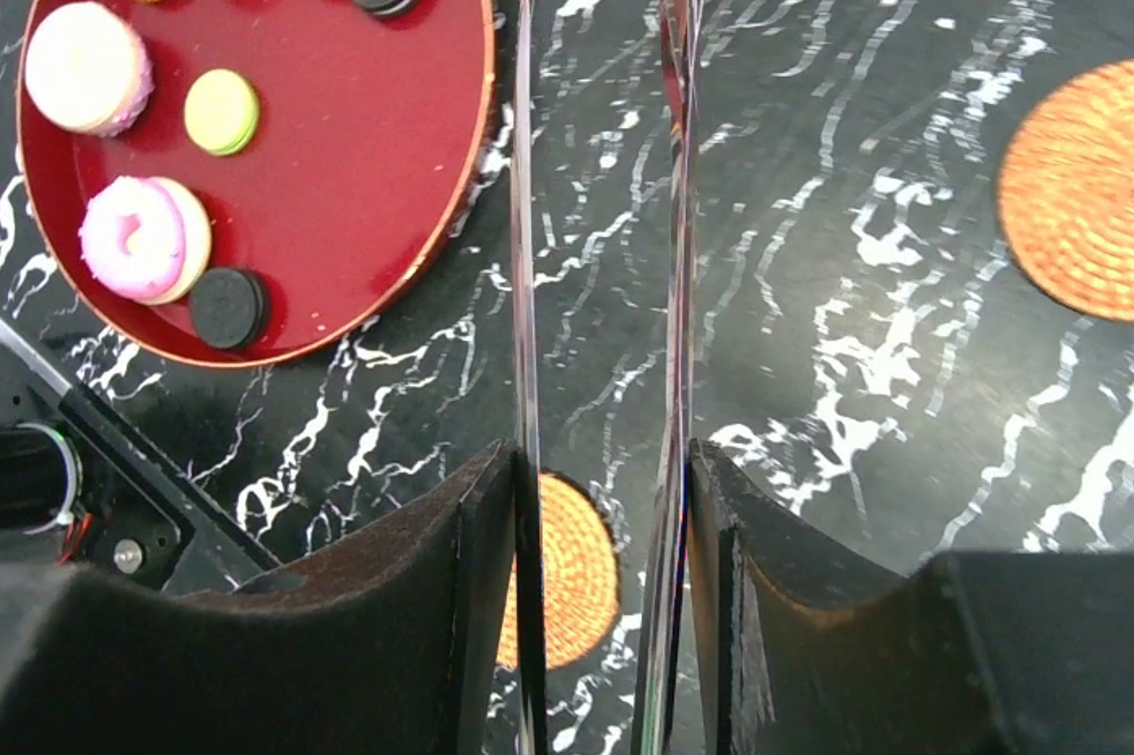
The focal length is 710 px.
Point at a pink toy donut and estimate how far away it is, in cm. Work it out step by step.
Position in the image: (138, 236)
Edge pixels: (85, 215), (207, 261)
Size in pixels = √((207 - 85)² + (261 - 215)²) = 130 px
Physical size ≈ 6.9 cm
Distance from the camera = focal length × physical size / size in pixels = 710 × 6.9 / 130 = 37.7 cm
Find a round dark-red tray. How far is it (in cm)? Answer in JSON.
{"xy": [369, 138], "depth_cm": 37.3}
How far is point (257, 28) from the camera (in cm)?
39.1
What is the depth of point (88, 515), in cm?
41.6
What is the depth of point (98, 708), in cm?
3.7
